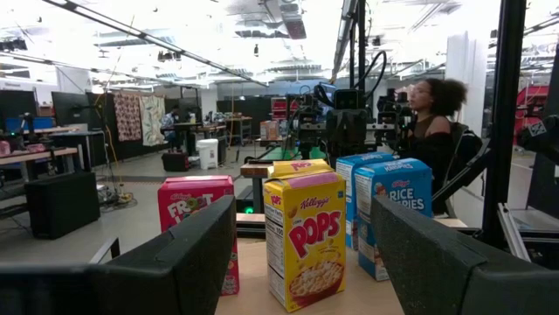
Operator: To reach the red box at (187, 192), does the sharp blue cereal box at (348, 163) need to go left or right, judging by the image?
Robot: Left.
Operator: To place the yellow box at (303, 196) at the red box at (187, 192), which direction across the image would it travel, left or right?
Robot: Left.
Operator: Is a 0.2 meters forward movement of the gripper going to undershoot the yellow box at (303, 196) with the fingertips?
Robot: No.
